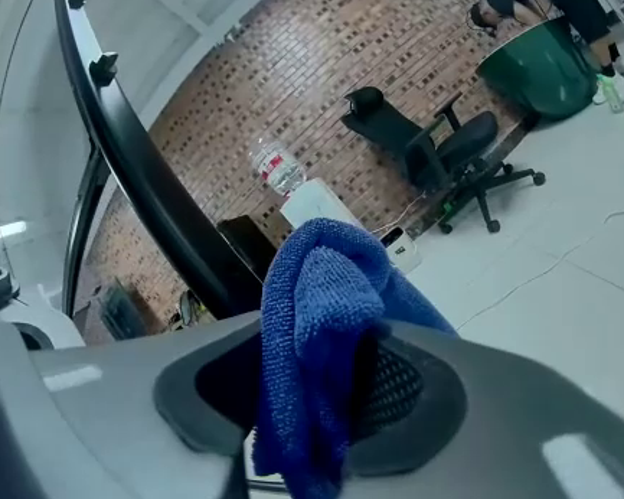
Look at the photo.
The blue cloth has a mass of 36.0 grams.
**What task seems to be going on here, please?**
Handling a blue cloth

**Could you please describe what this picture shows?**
A tilted wide-angle view shows a blue cloth held close to the camera, with a black office chair, a plastic bottle, a brick-patterned wall and a pale floor beyond it.

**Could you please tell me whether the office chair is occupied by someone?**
No, the office chair is empty.

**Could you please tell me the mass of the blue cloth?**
36.0 grams

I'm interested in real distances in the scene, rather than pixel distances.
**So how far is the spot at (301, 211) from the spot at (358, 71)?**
From the spot at (301, 211) to the spot at (358, 71) it is 41.7 inches.

